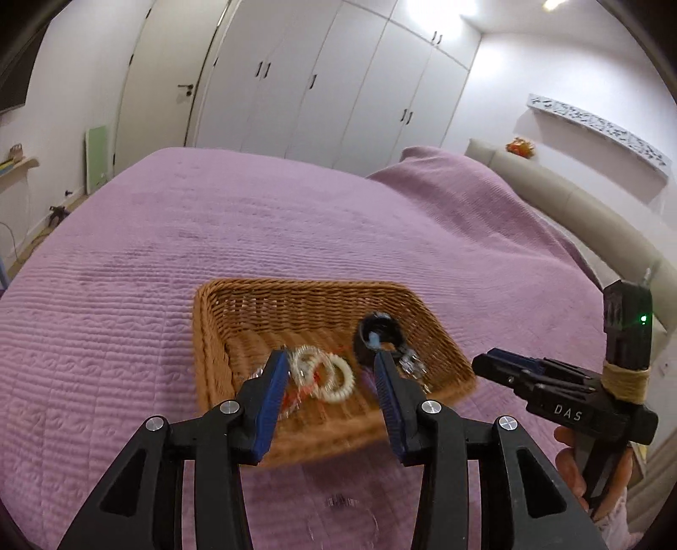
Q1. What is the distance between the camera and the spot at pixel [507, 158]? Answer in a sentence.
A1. Judging by eye, the spot at pixel [507, 158] is 131 cm from the camera.

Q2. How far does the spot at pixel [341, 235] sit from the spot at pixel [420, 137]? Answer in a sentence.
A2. From the spot at pixel [420, 137] to the spot at pixel [341, 235] it is 203 cm.

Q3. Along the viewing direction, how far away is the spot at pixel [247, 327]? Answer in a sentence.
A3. The spot at pixel [247, 327] appears at a camera distance of 28 cm.

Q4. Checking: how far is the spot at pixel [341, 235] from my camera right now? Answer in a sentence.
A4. The camera is separated from the spot at pixel [341, 235] by 61 cm.

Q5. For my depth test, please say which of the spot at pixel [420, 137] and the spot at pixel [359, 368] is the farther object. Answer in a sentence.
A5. Between the spot at pixel [420, 137] and the spot at pixel [359, 368], the greater distance from the camera belongs to the spot at pixel [420, 137].

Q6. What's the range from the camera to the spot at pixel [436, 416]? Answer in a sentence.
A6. Looking through the camera, the spot at pixel [436, 416] is about 7 cm away.

